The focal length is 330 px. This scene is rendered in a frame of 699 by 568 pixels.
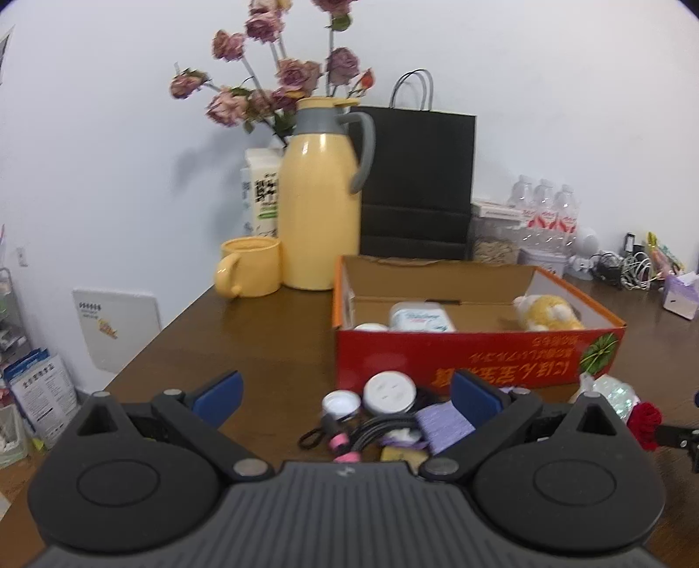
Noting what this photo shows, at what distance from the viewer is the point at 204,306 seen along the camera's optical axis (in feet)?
1.505

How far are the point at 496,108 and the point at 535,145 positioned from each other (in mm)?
134

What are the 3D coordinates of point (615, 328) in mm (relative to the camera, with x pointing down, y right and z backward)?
(40, 291, -264)

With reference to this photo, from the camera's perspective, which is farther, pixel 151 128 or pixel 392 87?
pixel 151 128

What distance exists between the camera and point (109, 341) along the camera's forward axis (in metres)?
0.933

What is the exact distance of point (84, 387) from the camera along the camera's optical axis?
3.458 ft

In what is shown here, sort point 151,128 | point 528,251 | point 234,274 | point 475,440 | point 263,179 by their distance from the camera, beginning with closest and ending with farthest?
point 475,440
point 234,274
point 263,179
point 528,251
point 151,128

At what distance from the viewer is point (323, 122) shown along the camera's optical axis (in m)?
0.460

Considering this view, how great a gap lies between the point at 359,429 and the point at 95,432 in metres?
0.188

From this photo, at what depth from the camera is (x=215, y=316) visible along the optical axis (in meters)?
0.429

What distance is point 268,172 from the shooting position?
0.553m

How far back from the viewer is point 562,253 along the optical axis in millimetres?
678

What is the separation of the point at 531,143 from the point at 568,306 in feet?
1.795

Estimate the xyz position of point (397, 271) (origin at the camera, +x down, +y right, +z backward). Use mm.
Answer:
(-31, 74, -477)

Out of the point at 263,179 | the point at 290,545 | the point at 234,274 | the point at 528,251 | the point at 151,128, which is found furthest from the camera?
the point at 151,128

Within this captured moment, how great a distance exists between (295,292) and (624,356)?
52.6 centimetres

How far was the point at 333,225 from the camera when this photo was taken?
49.9 cm

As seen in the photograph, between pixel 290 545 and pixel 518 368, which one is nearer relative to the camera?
pixel 290 545

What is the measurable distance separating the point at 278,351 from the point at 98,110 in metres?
0.973

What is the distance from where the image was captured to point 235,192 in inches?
29.21

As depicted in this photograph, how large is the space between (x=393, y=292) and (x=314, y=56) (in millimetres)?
580

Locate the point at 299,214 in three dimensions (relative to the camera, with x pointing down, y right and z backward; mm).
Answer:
(-120, -74, -492)

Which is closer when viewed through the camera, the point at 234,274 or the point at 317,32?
the point at 234,274
